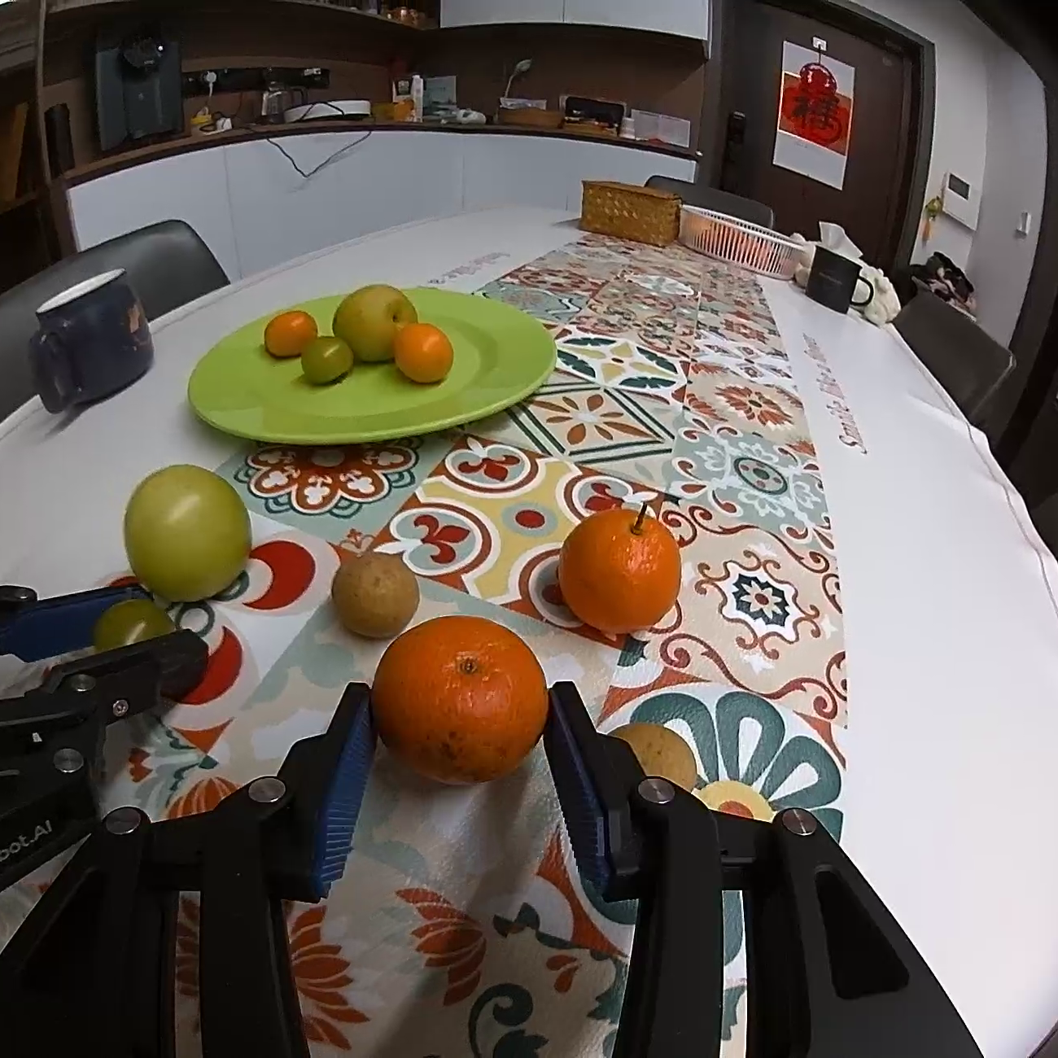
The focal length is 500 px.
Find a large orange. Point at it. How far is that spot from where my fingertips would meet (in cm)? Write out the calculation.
Where the fingertips would meet: at (463, 699), depth ≈ 12.9 cm
Large orange: at (459, 698), depth ≈ 10.4 cm
Ahead = object depth - fingertip depth = 10.4 - 12.9 = -2.5 cm
Right of the fingertips ≈ -0.1 cm
Down from the fingertips ≈ -0.7 cm
Straight-line distance = √(ahead² + right² + down²) = √((-2.5)² + (-0.1)² + (-0.7)²) = 2.6 cm
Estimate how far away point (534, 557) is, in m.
0.185
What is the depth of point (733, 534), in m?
0.196
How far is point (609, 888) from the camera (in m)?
0.065
